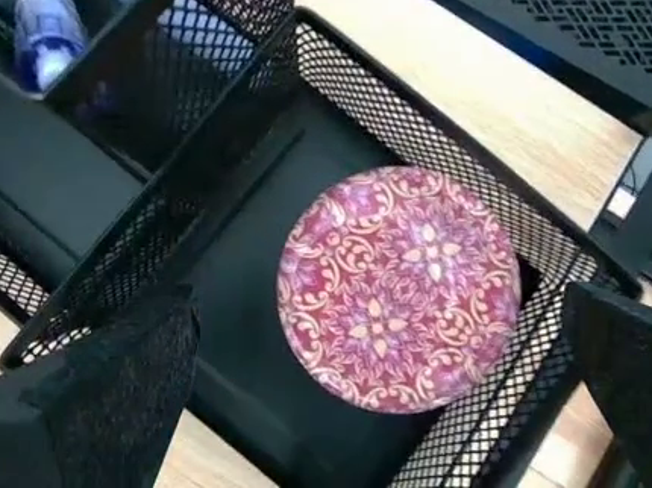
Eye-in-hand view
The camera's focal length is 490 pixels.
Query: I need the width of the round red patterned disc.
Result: roughly 0.062 m
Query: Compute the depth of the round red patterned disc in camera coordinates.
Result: roughly 0.122 m
